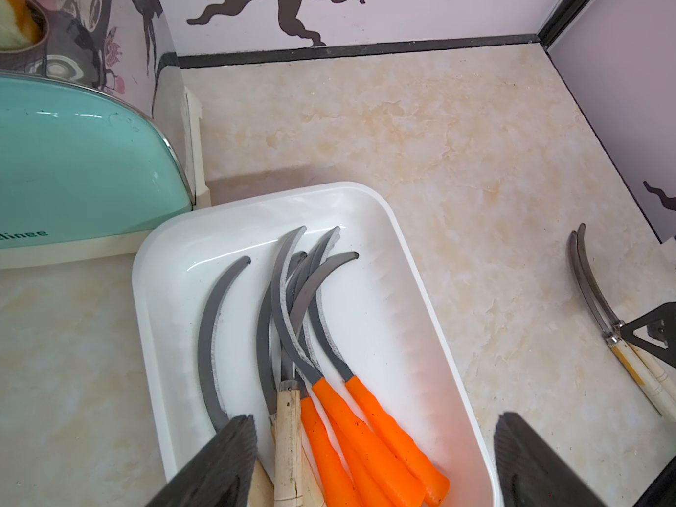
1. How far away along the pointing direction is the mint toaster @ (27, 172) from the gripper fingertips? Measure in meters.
0.14
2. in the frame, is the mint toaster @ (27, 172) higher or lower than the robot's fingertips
higher
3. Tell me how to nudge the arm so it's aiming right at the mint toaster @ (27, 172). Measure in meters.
0.22 to the left / 0.03 up
